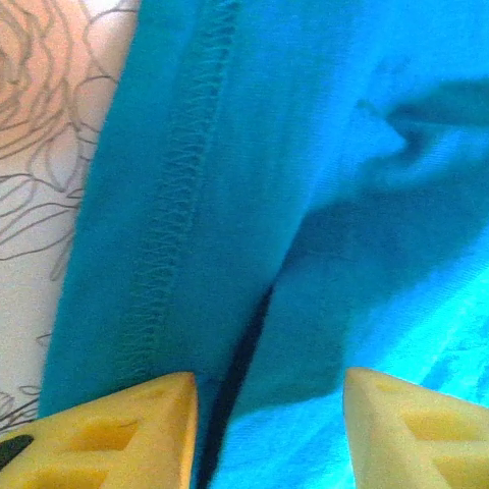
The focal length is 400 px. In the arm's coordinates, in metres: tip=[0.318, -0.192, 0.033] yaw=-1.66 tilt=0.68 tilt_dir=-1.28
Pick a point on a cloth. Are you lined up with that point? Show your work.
Cloth: at (365, 163)
Going straight down, the gripper lands at: (254, 378)
Gap right in the picture ~ 0.034 m
Gap up in the picture ~ 0.052 m
Picture right, in the arm's axes = (cos(yaw), sin(yaw)) = (cos(-1.66), sin(-1.66)) = (-0.089, -0.996)
Picture up, in the arm's axes = (-sin(yaw), cos(yaw)) = (0.996, -0.089)
Move = gap right * picture right + gap up * picture up = 0.034 * (-0.089, -0.996) + 0.052 * (0.996, -0.089) = (0.049, -0.038) m
Goal = tip + move = (0.318, -0.192) + (0.049, -0.038) = (0.367, -0.230) m
Length of the move = sqrt(0.049**2 + (-0.038)**2) = 0.062 m
Lined up (within 0.02 m)? 0.062 >= 0.02, so no
